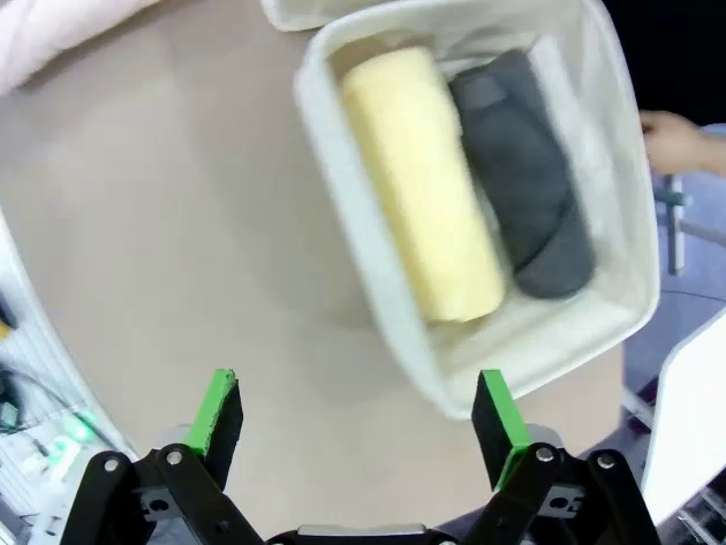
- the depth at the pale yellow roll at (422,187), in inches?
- Close to 11.2 in.
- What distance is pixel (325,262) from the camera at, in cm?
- 35.2 cm.
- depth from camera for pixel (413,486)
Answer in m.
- I'd say 0.448 m.
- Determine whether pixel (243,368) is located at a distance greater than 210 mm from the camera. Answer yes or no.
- yes
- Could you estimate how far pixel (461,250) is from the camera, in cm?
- It's roughly 29.9 cm from the lens.
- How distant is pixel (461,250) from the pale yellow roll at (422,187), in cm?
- About 5.6 cm apart.
